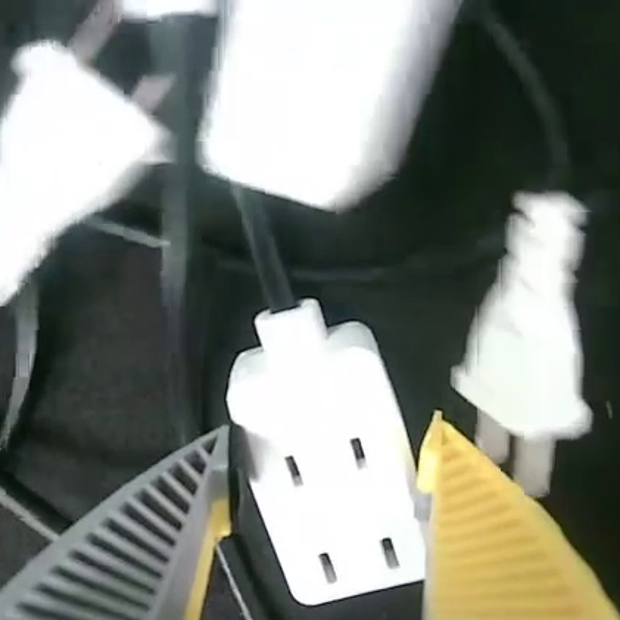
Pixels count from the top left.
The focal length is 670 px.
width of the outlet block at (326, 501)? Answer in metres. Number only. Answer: 0.029
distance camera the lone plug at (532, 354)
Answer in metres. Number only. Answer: 0.112
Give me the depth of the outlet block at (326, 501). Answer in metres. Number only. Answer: 0.124
